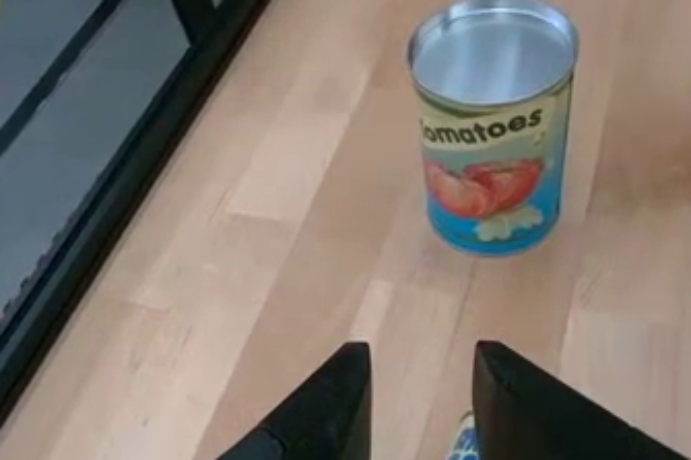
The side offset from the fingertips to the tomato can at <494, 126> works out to 4 cm right.
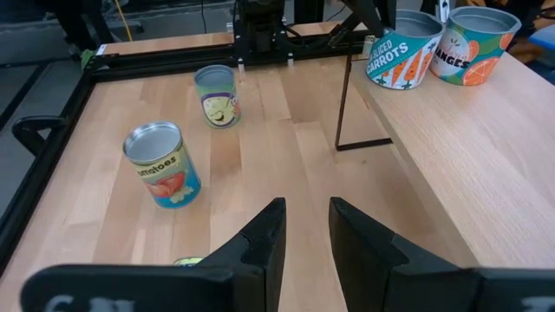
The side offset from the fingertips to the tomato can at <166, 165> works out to 14 cm left.
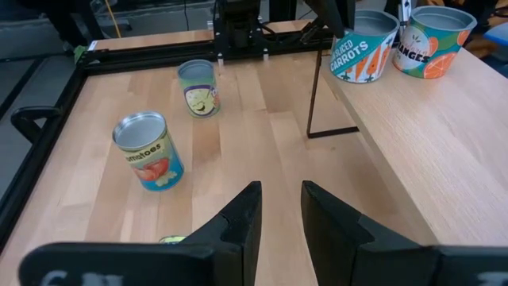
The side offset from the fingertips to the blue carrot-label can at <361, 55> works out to 10 cm right.
